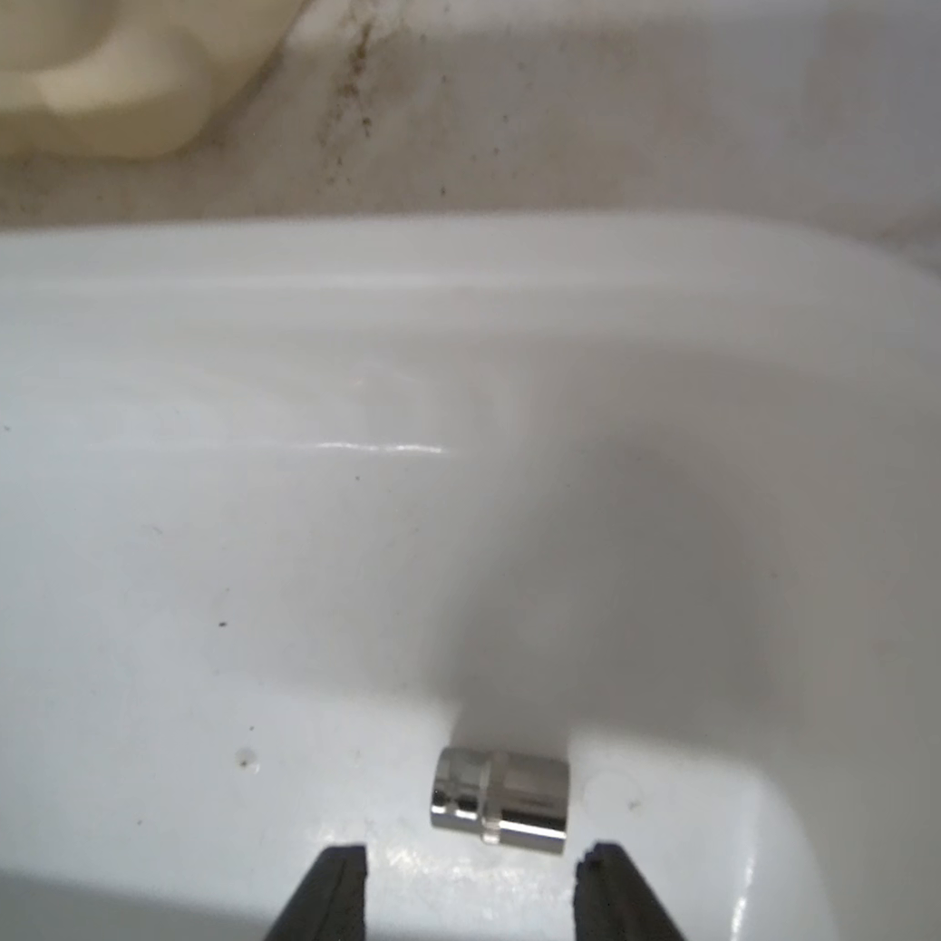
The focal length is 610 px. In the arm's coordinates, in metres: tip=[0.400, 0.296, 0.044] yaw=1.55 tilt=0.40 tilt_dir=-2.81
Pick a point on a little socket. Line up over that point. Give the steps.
Little socket: at (500, 798)
Spot straight below the gripper: (474, 808)
Offset right in the picture ≈ 0.005 m
Offset up in the picture ≈ 0.002 m
Picture right, in the arm's axes = (cos(yaw), sin(yaw)) = (cos(1.55), sin(1.55)) = (0.021, 1.000)
Picture up, in the arm's axes = (-sin(yaw), cos(yaw)) = (-1.000, 0.021)
Move = offset right × picture right + offset up × picture up = 0.005 × (0.021, 1.000) + 0.002 × (-1.000, 0.021) = (-0.002, 0.005) m
Goal = tip + move = (0.400, 0.296) + (-0.002, 0.005) = (0.398, 0.301) m
Distance to move = √((-0.002)² + 0.005²) = 0.005 m
Already lined up (within 0.02 m)? 0.005 < 0.02, so yes
